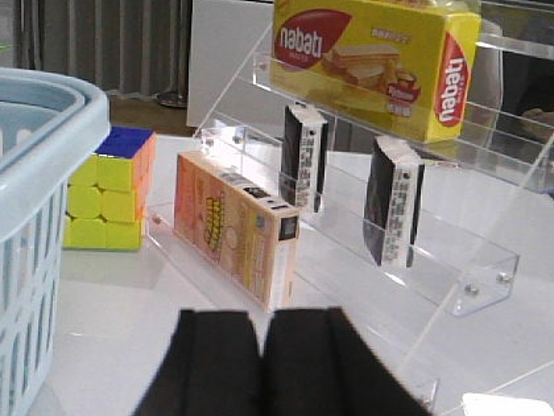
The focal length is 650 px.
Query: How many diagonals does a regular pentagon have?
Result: A regular pentagon has five diagonals.
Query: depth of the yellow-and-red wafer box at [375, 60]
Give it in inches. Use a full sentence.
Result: The z-distance from the camera to the yellow-and-red wafer box at [375, 60] is 19.2 inches.
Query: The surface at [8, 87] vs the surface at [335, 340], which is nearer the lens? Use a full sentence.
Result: Looking at the surface at [8, 87] and the surface at [335, 340], what sits nearer the lens is the surface at [335, 340].
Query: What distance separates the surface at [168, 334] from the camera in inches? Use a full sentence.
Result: The picture puts the surface at [168, 334] at a depth of 18.5 inches.
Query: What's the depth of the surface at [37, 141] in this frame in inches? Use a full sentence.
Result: The surface at [37, 141] is at a depth of 10.6 inches.
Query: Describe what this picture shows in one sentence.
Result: A gripper's dark fingers reach toward a white table holding a clear tiered rack of small packaged goods, with a puzzle cube and part of a pale blue plastic basket on the left.
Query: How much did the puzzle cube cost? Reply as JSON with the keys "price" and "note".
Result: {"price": null, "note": "The price can't be told from the photo."}
